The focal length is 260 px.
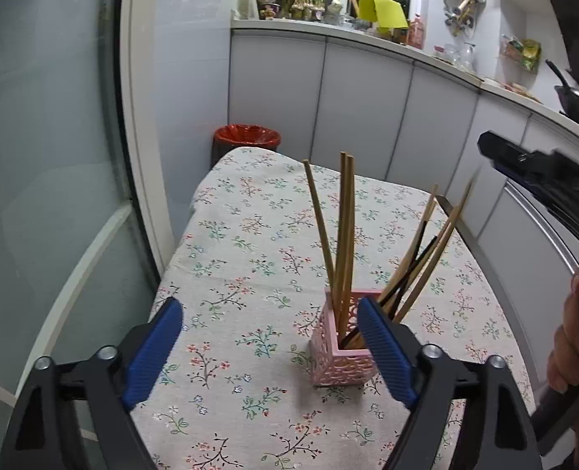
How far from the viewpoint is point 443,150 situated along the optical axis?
3.575 feet

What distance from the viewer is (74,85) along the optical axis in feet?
0.44

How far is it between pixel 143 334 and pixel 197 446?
8.30 inches

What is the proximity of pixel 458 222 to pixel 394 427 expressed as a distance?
3.992 feet

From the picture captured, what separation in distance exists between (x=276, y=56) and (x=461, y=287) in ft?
3.42

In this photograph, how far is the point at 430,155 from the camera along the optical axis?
1.12 m

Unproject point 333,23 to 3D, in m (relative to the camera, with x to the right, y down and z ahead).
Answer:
(0.306, -1.317, 1.180)

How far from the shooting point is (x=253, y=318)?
32.5 centimetres

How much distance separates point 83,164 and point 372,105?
3.682ft

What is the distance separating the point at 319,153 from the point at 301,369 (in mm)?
1052

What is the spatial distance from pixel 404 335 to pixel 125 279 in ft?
1.03

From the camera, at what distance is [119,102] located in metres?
0.19

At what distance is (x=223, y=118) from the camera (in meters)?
1.01

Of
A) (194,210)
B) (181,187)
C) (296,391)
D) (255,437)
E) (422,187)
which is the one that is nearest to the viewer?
(255,437)

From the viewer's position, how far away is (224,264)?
38.7 centimetres

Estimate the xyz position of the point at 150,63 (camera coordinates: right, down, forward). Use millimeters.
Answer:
(-159, -203, 216)

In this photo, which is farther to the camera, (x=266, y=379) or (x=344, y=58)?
(x=344, y=58)

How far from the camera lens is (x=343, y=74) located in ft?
3.02

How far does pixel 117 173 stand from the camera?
0.780ft

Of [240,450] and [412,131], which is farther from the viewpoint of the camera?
[412,131]

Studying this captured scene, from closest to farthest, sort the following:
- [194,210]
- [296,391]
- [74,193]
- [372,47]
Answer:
[74,193] → [296,391] → [194,210] → [372,47]

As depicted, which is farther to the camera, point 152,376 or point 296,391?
point 296,391

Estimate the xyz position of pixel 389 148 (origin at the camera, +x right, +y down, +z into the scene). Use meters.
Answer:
(0.488, -0.412, 1.124)
